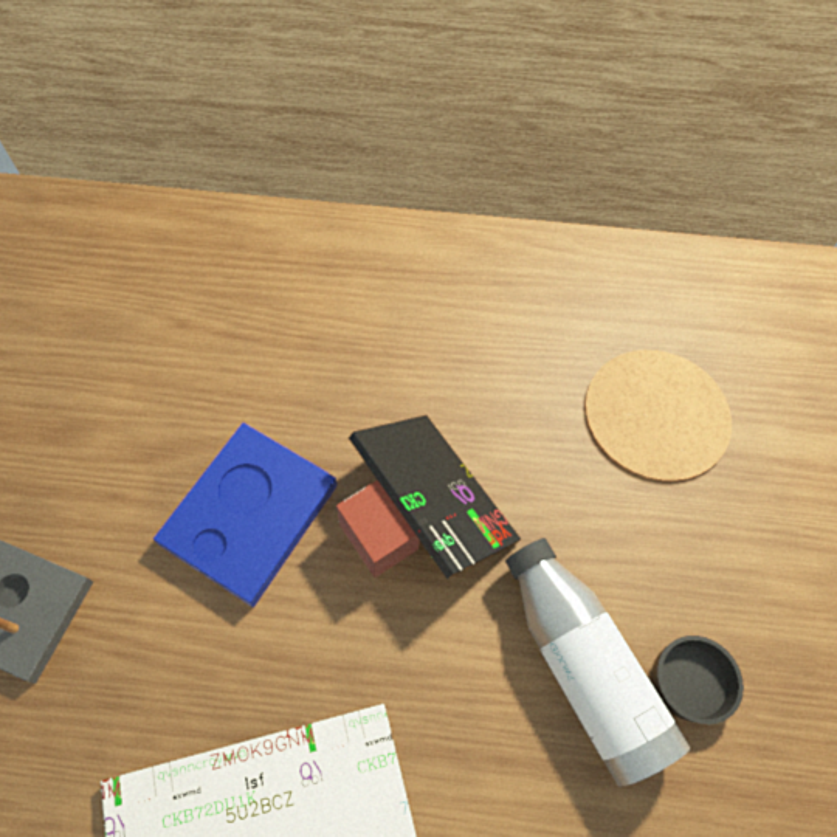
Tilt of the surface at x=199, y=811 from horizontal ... 0°
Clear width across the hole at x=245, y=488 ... 4 cm
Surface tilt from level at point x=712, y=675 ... 1°
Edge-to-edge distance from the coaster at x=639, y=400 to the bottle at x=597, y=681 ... 9 cm
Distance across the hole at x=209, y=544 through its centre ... 2 cm
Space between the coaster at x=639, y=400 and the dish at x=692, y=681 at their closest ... 11 cm
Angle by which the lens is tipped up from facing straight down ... 25°
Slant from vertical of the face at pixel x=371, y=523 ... 90°
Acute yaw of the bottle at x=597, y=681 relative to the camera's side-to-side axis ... 62°
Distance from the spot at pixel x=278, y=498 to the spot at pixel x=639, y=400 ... 27 cm
